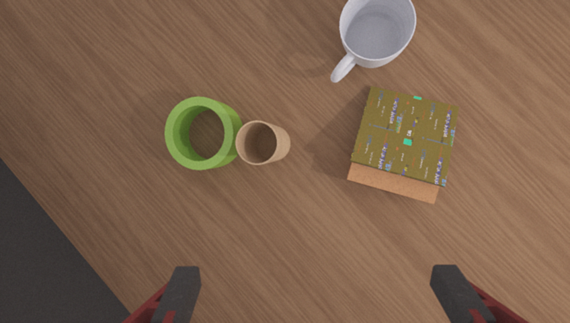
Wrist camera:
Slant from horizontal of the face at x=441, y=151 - 23 deg
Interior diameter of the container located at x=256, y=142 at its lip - 0.05m
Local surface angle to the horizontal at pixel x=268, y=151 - 0 deg
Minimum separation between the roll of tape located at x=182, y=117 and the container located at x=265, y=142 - 0.02m
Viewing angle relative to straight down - 11 deg
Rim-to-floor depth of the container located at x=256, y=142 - 0.09m
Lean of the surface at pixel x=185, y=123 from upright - 0 deg
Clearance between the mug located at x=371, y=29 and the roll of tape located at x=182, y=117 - 0.14m
